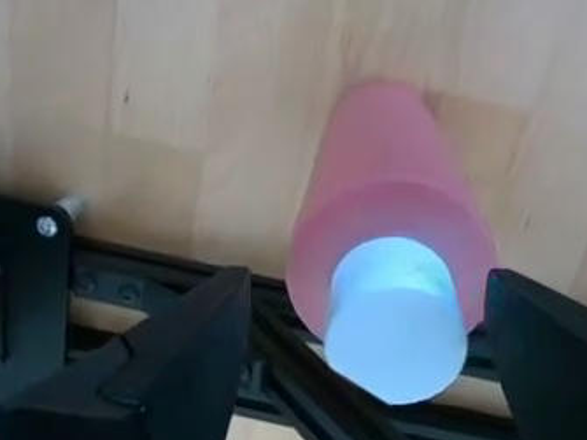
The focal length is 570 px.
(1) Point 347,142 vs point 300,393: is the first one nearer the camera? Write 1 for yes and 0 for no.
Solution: 1
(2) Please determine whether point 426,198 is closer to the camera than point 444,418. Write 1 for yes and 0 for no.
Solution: 1
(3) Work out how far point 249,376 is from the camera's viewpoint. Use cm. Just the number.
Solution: 23.7
